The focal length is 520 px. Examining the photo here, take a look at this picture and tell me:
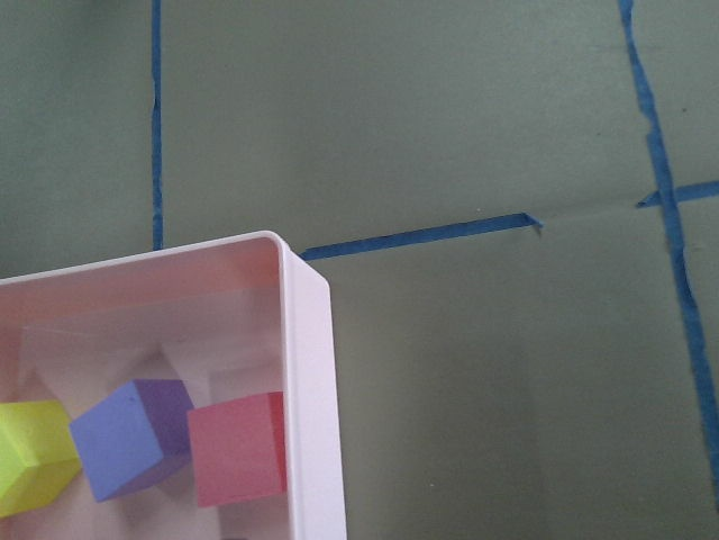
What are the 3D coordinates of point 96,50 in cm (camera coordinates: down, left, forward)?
(-22.0, 26.7, 52.3)

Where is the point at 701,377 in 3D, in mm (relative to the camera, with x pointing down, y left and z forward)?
(68, -211, 321)

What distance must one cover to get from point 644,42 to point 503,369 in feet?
0.827

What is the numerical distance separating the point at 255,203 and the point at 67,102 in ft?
0.818

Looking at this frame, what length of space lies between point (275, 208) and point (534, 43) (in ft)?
0.777

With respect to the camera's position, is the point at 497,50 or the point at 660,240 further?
the point at 497,50

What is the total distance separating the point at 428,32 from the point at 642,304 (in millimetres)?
262

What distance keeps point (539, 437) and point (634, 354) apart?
8.1 cm

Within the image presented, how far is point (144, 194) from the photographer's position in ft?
1.547

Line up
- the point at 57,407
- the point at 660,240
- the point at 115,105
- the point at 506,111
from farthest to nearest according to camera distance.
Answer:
the point at 115,105
the point at 57,407
the point at 506,111
the point at 660,240

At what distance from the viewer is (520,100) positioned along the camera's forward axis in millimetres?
386

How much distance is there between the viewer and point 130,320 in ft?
1.467

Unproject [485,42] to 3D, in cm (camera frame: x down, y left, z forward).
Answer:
(-17.5, -9.7, 40.2)

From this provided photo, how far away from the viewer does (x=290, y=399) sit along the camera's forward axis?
0.287m

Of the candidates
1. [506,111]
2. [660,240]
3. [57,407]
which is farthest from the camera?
[57,407]

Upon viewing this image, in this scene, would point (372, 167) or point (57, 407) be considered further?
point (57, 407)

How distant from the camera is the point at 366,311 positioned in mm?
390

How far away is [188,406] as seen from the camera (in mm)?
407

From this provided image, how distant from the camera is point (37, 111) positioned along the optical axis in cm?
53.2

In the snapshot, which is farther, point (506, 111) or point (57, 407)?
point (57, 407)

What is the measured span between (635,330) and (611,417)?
58 mm

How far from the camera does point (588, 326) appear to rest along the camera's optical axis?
34.6cm

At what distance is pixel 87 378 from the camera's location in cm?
45.0
